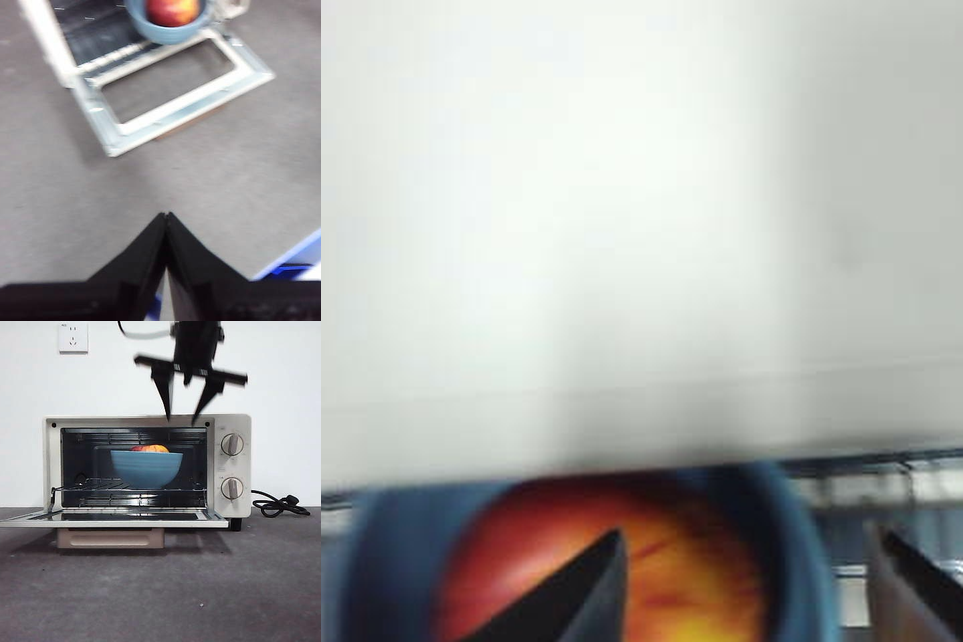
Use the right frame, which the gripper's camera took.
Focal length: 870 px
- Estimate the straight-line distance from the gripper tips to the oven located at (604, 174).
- 6.1 centimetres.
